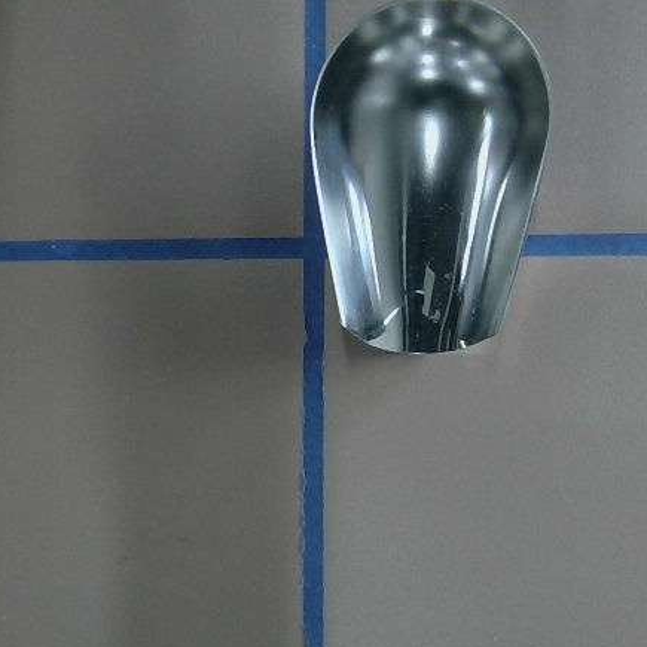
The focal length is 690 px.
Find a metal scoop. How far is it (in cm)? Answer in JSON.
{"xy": [433, 188], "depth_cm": 29.2}
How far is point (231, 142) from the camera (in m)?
0.328
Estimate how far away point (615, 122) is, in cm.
31.4
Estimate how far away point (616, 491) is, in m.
0.315
